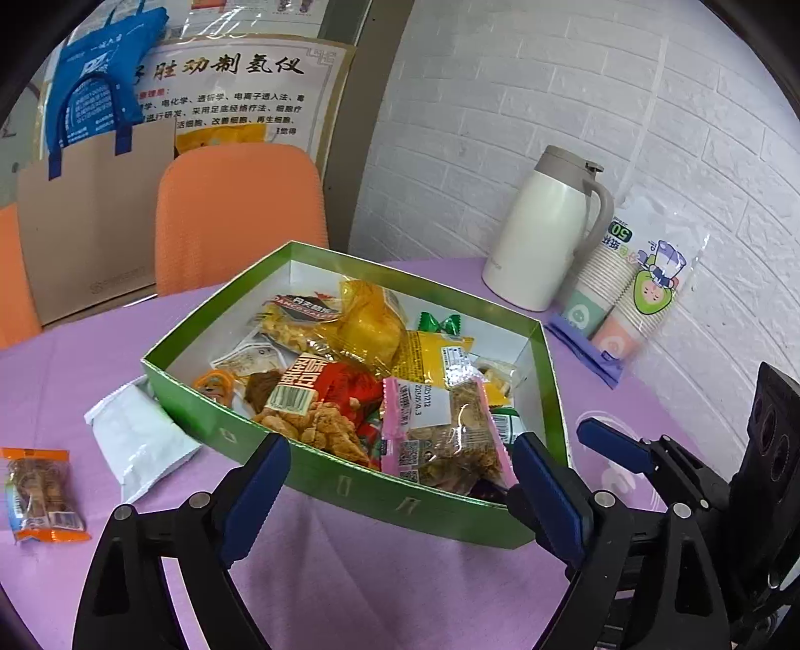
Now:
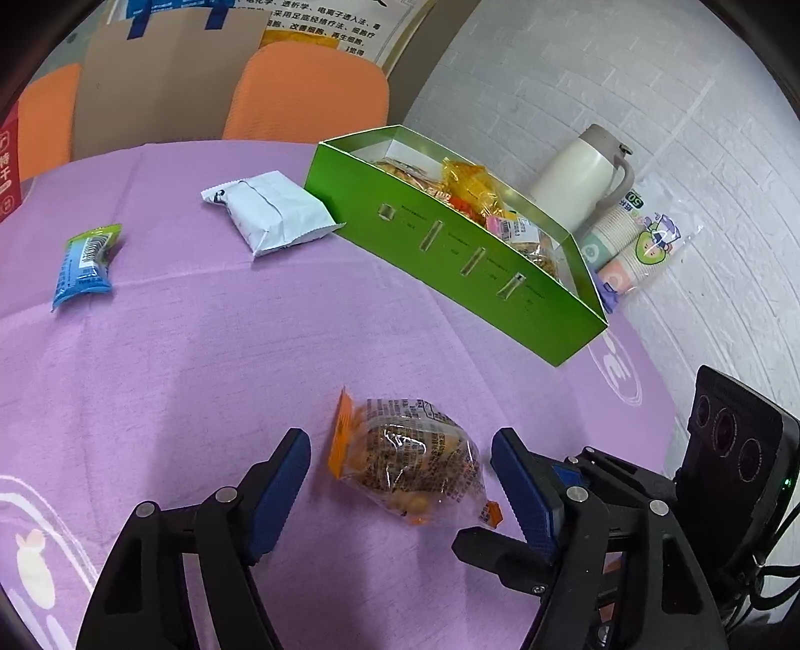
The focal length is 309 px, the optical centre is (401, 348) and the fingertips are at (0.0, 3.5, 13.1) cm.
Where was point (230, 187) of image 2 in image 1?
[97, 415]
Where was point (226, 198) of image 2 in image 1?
[94, 432]
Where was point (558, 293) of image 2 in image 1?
[470, 507]
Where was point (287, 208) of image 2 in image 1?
[137, 447]
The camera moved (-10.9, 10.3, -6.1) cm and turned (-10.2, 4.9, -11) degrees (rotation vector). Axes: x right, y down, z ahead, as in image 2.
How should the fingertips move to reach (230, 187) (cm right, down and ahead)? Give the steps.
In image 1: (97, 415)
Lens distortion: too large to triangulate
Depth ≈ 18.2 cm
Right of the camera ≈ -12.8 cm
Down from the camera ≈ -12.1 cm
From the fingertips = (right, down, depth) - fingertips = (-12.8, -12.1, 18.2) - (0.0, 3.5, 13.1) = (-12.8, -15.6, 5.1) cm
Between the fingers? no
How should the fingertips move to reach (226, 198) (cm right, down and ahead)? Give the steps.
In image 1: (94, 432)
Lens distortion: too large to triangulate
Depth ≈ 17.7 cm
Right of the camera ≈ -12.6 cm
Down from the camera ≈ -10.8 cm
From the fingertips = (right, down, depth) - fingertips = (-12.6, -10.8, 17.7) - (0.0, 3.5, 13.1) = (-12.6, -14.3, 4.6) cm
Between the fingers? no
